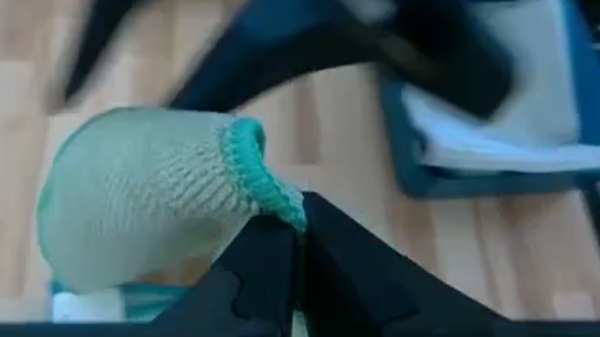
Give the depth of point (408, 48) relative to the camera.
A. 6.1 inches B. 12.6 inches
A. 6.1 inches
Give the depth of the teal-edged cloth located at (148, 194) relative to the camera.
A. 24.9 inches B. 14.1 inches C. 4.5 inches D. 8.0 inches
C. 4.5 inches
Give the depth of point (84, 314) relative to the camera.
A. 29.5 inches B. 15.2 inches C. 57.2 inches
B. 15.2 inches
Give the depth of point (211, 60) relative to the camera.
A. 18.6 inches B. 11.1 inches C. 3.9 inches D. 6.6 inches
D. 6.6 inches
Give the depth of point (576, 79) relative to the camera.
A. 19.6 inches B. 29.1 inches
A. 19.6 inches
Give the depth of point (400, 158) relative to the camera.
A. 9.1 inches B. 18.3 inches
B. 18.3 inches
